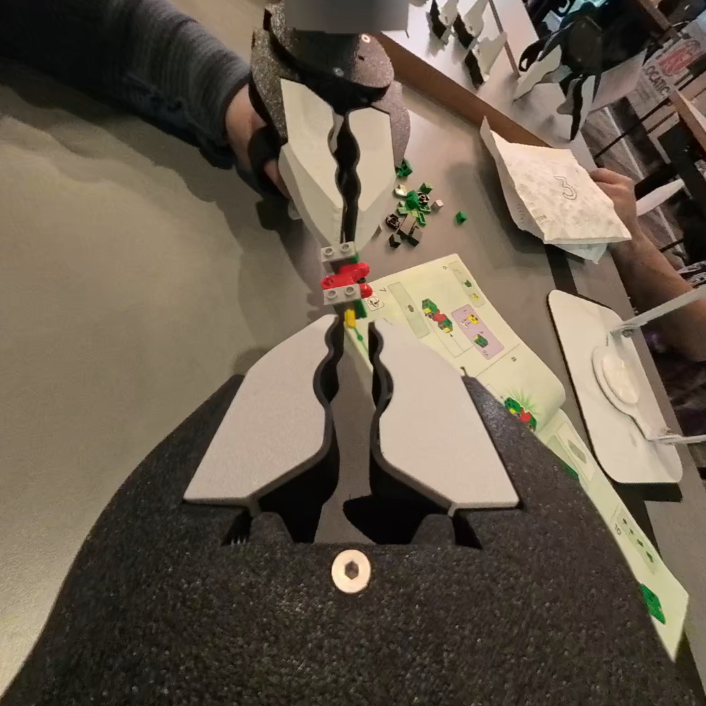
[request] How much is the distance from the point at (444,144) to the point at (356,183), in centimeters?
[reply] Close to 35.2 cm.
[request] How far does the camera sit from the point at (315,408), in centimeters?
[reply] 8.4 cm.
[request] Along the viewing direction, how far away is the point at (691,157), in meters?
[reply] The point at (691,157) sits about 1.484 m away.
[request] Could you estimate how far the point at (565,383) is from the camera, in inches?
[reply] It's roughly 13.9 in from the lens.
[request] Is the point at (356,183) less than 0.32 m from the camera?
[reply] Yes
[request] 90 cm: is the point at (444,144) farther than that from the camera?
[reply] No
